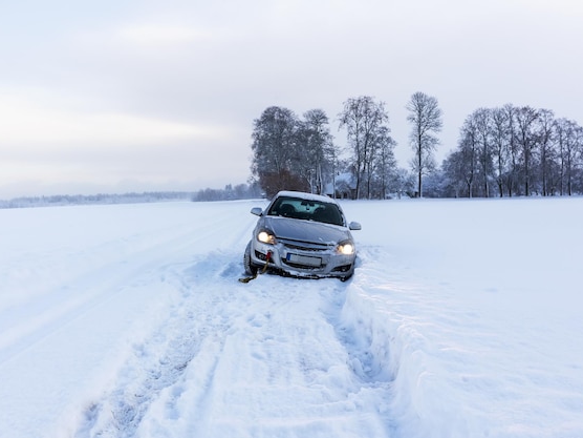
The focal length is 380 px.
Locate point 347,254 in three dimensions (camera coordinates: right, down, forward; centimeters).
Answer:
(108, 68, 722)

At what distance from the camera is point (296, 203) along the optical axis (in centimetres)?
873

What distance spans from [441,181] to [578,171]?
84.5 ft

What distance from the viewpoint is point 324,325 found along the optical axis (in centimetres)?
485

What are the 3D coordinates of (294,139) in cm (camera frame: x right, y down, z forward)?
(38, -1068, 5067)

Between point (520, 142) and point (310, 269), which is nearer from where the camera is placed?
point (310, 269)

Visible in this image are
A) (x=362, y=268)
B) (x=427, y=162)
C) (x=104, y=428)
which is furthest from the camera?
(x=427, y=162)

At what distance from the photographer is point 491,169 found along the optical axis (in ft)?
166

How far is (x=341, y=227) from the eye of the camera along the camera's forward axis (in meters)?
8.13

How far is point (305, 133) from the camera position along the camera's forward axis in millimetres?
49837

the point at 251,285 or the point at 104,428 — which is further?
the point at 251,285

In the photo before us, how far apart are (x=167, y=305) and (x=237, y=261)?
12.0 feet

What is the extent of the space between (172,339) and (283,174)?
4162 centimetres

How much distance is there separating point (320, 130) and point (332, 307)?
46.4 m

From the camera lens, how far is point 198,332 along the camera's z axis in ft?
15.1

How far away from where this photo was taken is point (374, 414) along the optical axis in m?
2.86

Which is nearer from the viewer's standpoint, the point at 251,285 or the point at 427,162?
the point at 251,285

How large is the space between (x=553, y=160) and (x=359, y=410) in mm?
60259

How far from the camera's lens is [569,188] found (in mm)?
51361

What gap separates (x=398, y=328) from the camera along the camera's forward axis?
159 inches

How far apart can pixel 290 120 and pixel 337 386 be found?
50623mm

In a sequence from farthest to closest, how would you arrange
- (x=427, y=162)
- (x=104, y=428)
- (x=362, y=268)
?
1. (x=427, y=162)
2. (x=362, y=268)
3. (x=104, y=428)

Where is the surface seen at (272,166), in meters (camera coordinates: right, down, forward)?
(-2.60, -7.13, 51.54)
